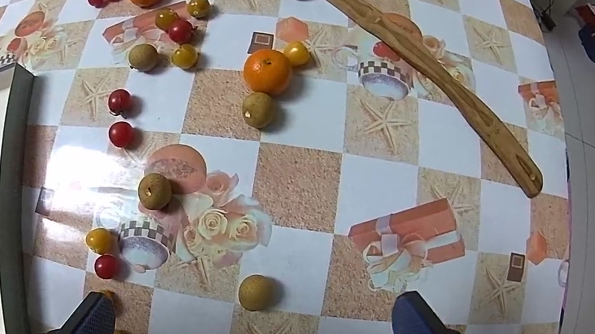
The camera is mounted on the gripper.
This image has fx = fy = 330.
Measuring in pixels up from the bottom edge of the photo, is the long wooden back scratcher at pixel column 373, row 16 at a lesser height than the longan at pixel column 257, row 291?
A) yes B) no
B)
Which horizontal direction in the camera image points from the long wooden back scratcher at pixel column 373, row 16 toward the longan at pixel column 257, row 291: left or right?
A) right B) left
B)
Would pushing the long wooden back scratcher at pixel column 373, row 16 away from the longan at pixel column 257, row 291 send it rightward in this image?
A) yes B) no
A)
